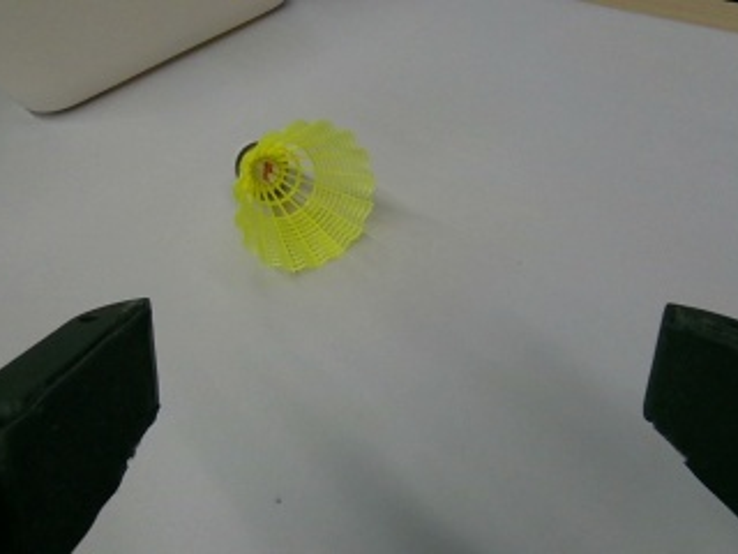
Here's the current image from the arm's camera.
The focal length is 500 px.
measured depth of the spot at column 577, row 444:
0.16 metres
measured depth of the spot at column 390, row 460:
0.16 metres
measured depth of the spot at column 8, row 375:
0.06 metres
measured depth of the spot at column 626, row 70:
0.30 metres
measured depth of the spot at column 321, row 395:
0.18 metres
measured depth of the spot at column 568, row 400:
0.17 metres
